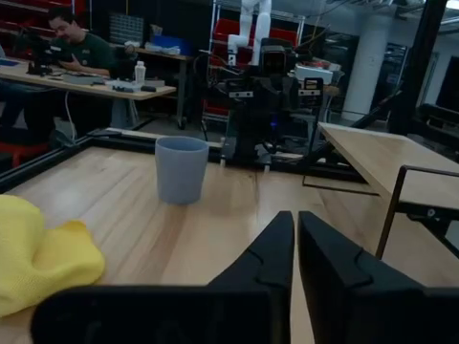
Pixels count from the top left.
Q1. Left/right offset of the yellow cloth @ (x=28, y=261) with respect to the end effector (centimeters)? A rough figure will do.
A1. Left by 22 centimeters

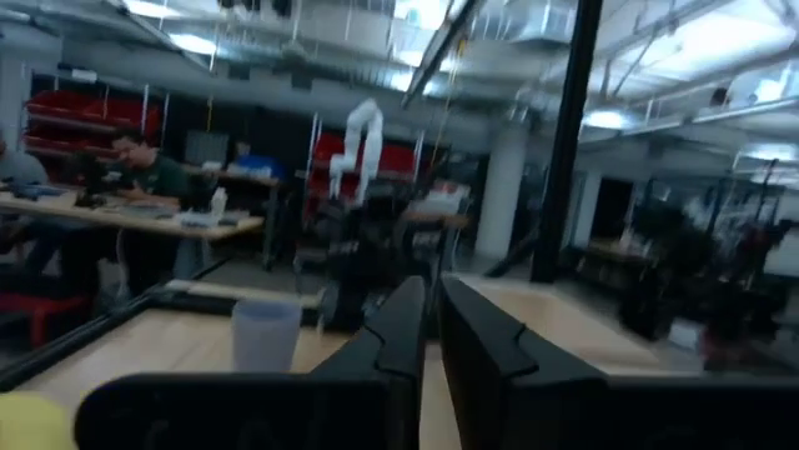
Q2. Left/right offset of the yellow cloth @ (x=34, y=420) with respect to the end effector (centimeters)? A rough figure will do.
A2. Left by 29 centimeters

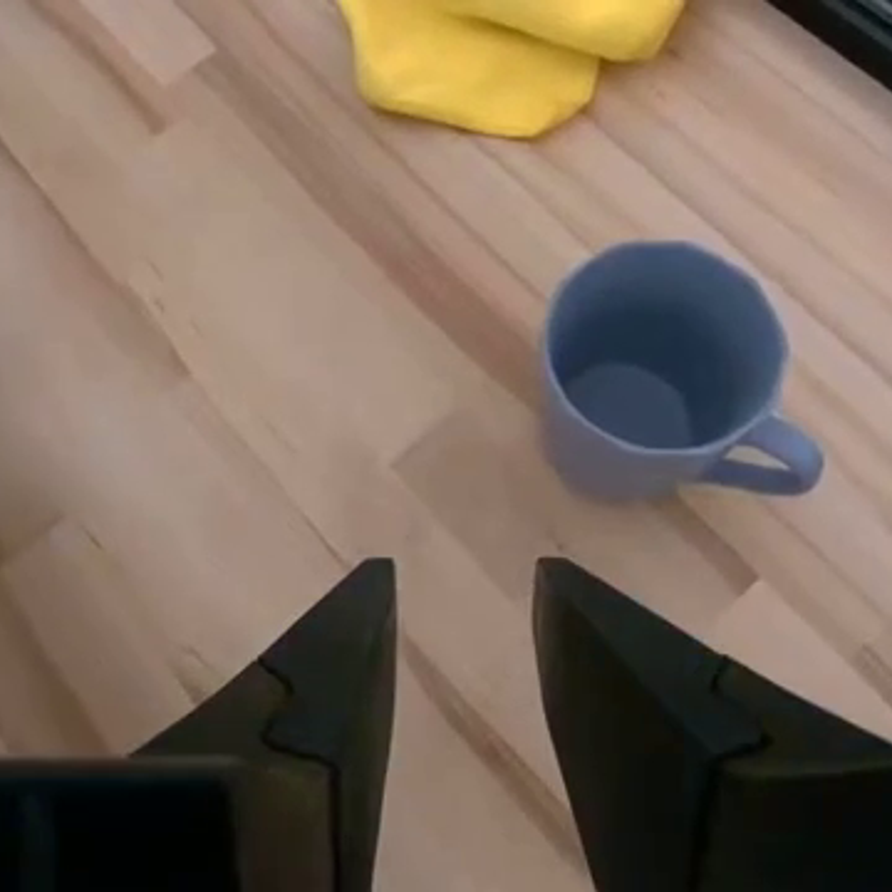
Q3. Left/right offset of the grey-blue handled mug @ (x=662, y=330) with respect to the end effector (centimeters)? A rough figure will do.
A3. Right by 10 centimeters

